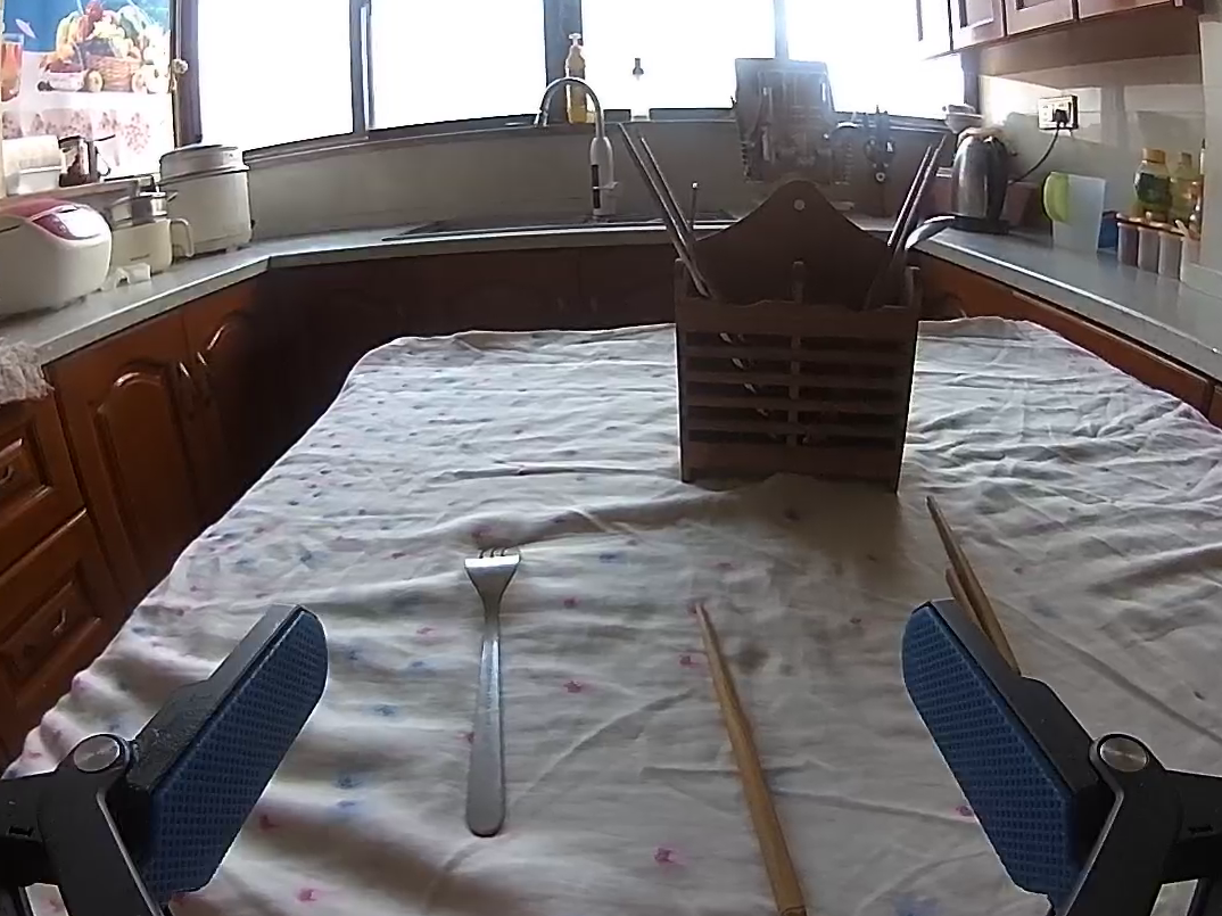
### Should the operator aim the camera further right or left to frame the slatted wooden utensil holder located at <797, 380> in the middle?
right

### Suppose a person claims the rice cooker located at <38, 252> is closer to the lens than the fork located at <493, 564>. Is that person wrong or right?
wrong

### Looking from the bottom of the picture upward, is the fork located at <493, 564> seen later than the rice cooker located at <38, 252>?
no

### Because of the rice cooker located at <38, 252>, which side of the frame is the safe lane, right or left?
right

